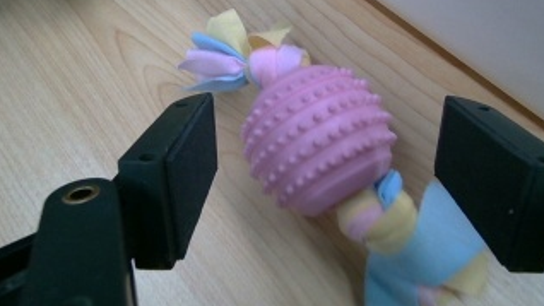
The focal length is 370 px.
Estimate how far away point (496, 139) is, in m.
0.078
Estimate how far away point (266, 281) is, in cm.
15.1
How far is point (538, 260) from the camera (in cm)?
7.4
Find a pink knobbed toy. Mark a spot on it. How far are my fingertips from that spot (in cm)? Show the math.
Where the fingertips would meet: pixel (326, 129), depth ≈ 11.2 cm
Pink knobbed toy: pixel (319, 137), depth ≈ 11.7 cm
Ahead = object depth - fingertip depth = 11.7 - 11.2 = 0.5 cm
Right of the fingertips ≈ -0.2 cm
Down from the fingertips ≈ 0.3 cm
Straight-line distance = √(ahead² + right² + down²) = √(0.5² + (-0.2)² + 0.3²) = 0.6 cm
